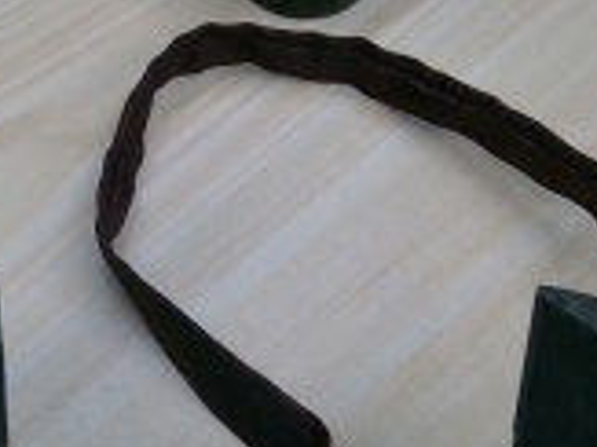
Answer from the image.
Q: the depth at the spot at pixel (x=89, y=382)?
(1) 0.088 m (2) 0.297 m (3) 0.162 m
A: 3
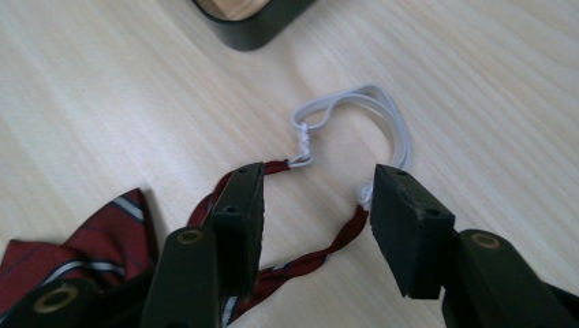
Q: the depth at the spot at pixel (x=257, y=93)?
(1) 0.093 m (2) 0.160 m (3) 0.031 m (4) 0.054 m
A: 2
